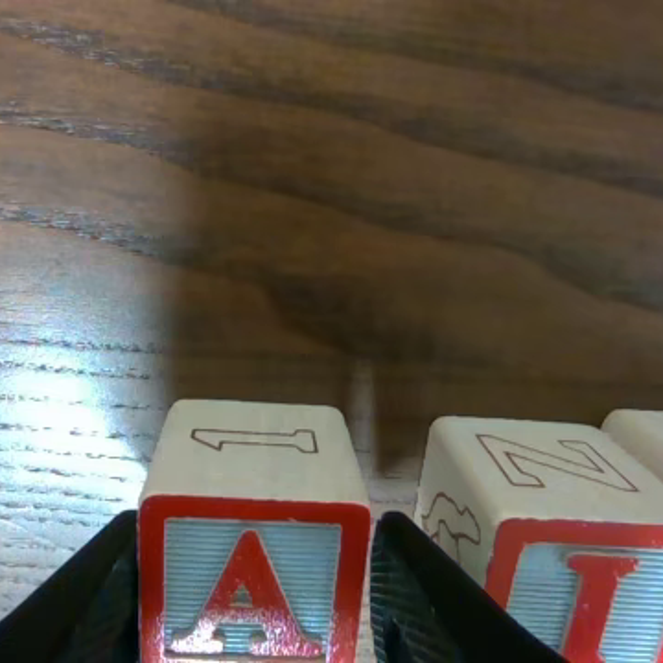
can u tell if the cube near <557, 522> is left or right of gripper Right
From the fingertips, how would one move along the gripper's axes to arrive at the block near <255, 509> (cm)? Right by 0.1 centimetres, then up by 2.2 centimetres, then back by 1.6 centimetres
I'd like to know the vertical offset, gripper frame, from my fingers' line to the cube near <557, 522>. Report lengths in cm. Up by 1.8 centimetres
